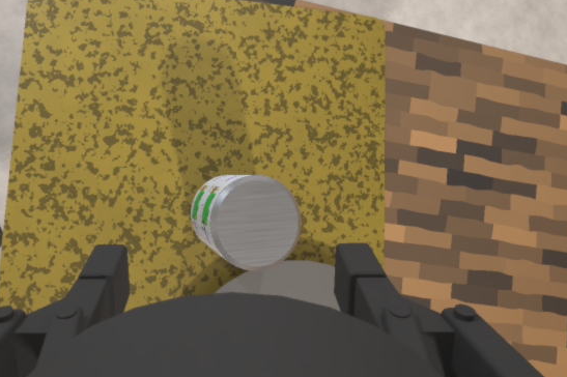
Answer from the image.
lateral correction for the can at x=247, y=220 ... right
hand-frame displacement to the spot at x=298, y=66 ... right by 2.9 in; up by 0.6 in; forward by 15.0 in
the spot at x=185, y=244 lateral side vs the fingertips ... left
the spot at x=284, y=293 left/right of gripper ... right
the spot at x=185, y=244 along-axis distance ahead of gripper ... 11.5 in
